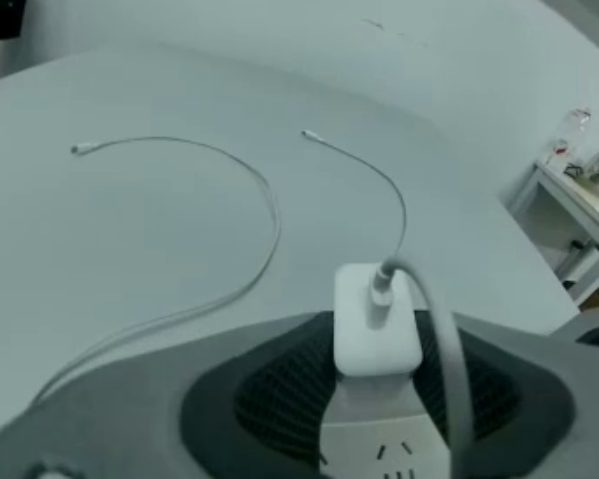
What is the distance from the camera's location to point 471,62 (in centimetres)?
65.2

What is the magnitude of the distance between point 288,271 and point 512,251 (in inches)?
12.37

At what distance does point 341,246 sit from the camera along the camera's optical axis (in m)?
0.26

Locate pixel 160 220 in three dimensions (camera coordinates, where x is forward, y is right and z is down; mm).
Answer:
(237, -124, -14)

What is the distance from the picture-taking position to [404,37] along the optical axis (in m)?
0.66

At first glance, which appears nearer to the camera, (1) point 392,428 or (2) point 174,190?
(1) point 392,428

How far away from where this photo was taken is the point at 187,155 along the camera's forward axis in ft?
1.04

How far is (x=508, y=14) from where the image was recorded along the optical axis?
503mm

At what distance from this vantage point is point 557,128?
70.0 cm

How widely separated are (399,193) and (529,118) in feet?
3.04

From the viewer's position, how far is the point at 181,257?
0.22 metres

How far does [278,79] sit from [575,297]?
121.4 centimetres

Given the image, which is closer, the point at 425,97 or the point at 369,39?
the point at 369,39

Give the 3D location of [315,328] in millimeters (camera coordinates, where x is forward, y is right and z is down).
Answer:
(93, 5, 31)

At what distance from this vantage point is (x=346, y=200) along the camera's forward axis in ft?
1.04

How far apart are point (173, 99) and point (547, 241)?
5.693 feet

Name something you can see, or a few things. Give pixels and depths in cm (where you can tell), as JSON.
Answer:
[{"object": "cable", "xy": [450, 360]}, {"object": "white charger", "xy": [376, 332], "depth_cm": 9.6}]

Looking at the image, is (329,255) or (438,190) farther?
(438,190)
